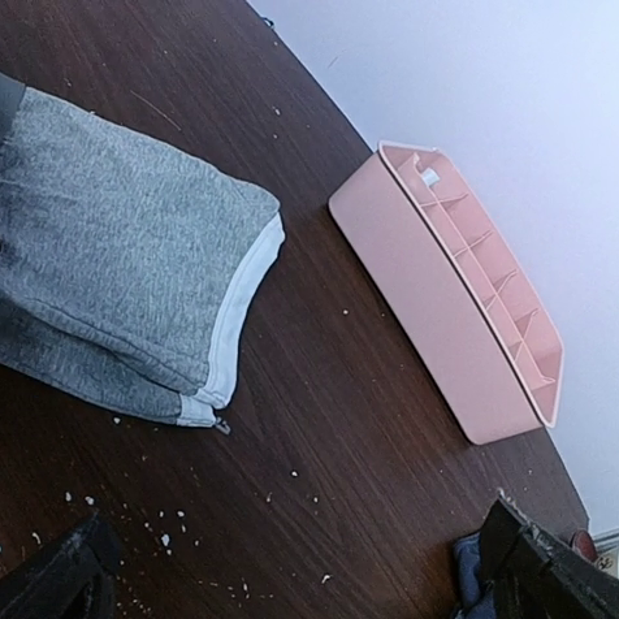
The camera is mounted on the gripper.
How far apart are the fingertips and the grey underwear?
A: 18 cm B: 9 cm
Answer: A: 18 cm
